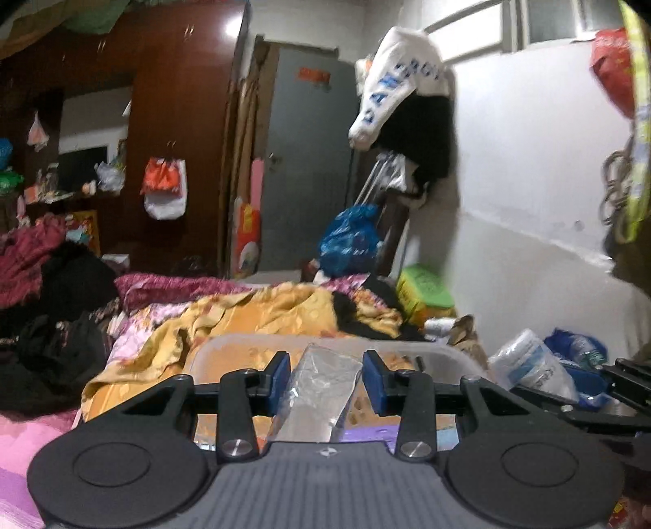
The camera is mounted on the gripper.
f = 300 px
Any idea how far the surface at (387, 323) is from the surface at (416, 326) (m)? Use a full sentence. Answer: Measured point to point, the surface at (387, 323) and the surface at (416, 326) are 0.145 m apart.
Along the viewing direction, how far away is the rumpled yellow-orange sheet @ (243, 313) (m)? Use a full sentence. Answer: From the viewpoint of this photo, the rumpled yellow-orange sheet @ (243, 313) is 1.085 m away.
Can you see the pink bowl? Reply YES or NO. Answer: NO
